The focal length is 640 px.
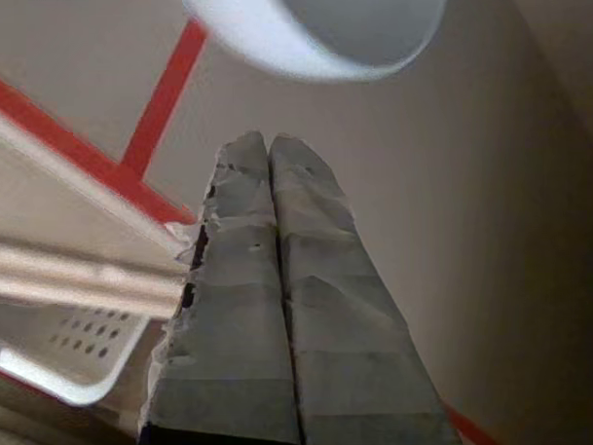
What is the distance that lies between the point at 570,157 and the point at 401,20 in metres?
0.322

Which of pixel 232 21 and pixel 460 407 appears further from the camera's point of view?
pixel 460 407

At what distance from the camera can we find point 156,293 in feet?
1.045

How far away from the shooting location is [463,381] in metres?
0.366

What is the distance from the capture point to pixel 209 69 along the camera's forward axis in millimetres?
222

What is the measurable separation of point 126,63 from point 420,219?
0.186 metres

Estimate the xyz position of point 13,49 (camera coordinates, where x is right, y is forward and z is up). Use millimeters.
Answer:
(-79, 165, 49)

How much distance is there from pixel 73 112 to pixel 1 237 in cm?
10.7

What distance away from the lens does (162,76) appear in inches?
8.09

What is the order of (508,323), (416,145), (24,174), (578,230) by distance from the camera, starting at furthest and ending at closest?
(578,230) → (508,323) → (416,145) → (24,174)

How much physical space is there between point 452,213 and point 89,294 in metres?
0.198

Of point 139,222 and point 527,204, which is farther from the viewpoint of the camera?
point 527,204

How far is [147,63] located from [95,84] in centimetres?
2.2

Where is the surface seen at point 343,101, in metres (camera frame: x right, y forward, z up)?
(0.020, 0.282, 0.054)

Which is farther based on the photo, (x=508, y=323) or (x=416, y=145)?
(x=508, y=323)

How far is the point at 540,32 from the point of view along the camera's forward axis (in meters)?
0.434

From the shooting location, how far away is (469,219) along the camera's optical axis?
37.2 cm

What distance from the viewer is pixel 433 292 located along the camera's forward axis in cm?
34.2

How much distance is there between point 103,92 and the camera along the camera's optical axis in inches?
7.42

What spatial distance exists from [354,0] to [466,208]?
0.601 feet

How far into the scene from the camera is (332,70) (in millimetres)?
185

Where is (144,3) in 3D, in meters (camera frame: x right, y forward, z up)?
(-0.050, 0.199, 0.072)

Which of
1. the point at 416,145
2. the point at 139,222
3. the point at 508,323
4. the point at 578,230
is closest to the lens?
the point at 139,222
